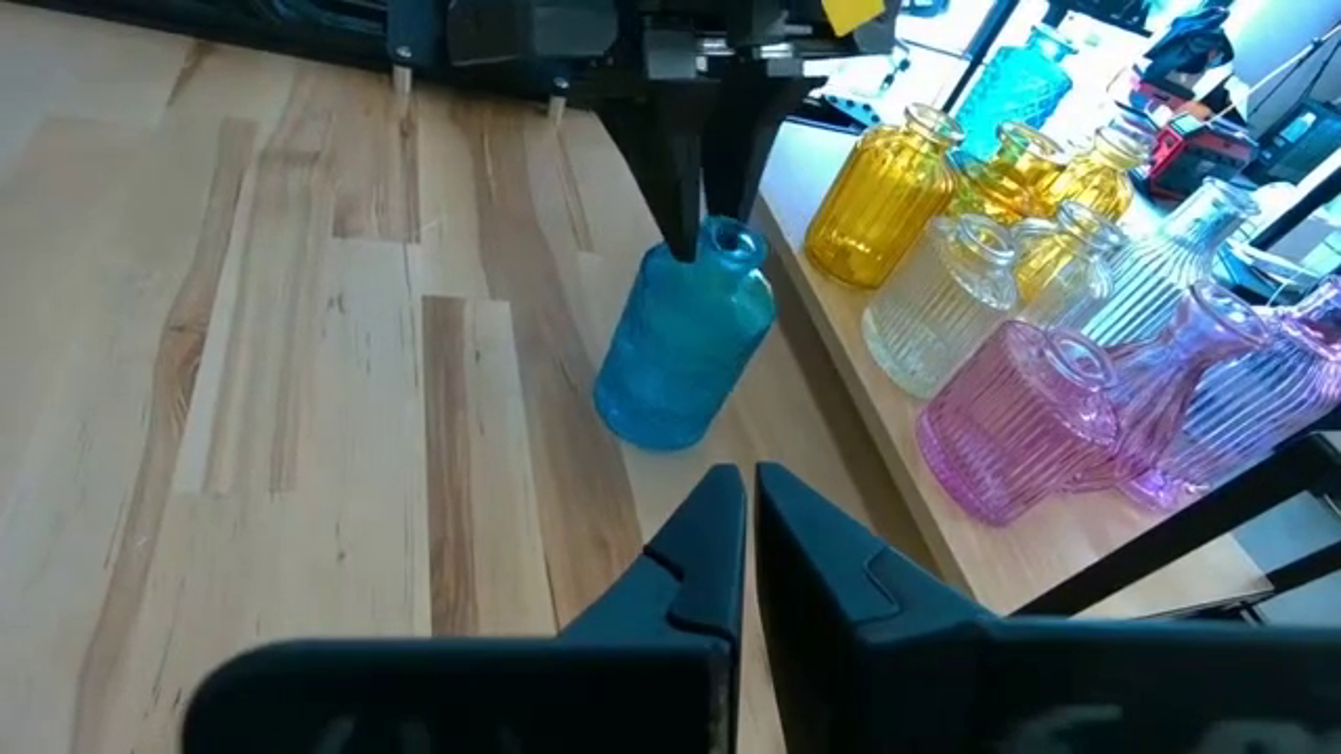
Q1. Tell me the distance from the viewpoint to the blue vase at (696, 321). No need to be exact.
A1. 11 inches.

